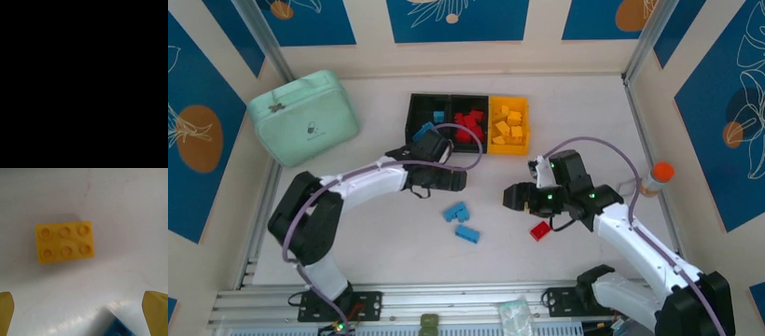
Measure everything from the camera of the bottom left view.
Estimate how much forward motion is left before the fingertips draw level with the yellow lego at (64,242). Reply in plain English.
Still 4.3 cm.
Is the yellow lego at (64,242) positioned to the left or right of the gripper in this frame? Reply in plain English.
Left, I think.
